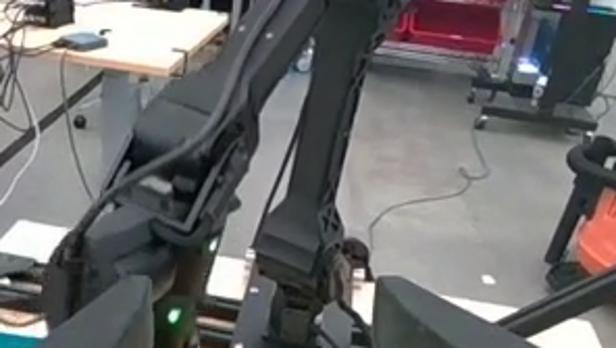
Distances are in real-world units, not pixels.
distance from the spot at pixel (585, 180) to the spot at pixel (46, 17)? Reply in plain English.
They're about 6.7 feet apart.
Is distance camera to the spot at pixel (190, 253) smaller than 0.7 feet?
No
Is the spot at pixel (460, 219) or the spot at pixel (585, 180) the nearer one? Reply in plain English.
The spot at pixel (585, 180) is closer.
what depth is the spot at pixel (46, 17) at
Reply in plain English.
About 7.0 feet from the camera.
